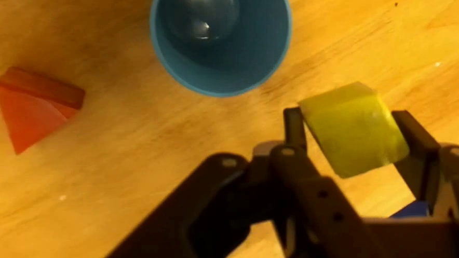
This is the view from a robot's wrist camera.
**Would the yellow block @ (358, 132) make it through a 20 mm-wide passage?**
No

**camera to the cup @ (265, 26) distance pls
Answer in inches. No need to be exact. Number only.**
9

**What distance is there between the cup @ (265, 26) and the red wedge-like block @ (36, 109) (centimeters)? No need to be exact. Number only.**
14

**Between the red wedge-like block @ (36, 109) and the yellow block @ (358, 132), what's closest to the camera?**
yellow block

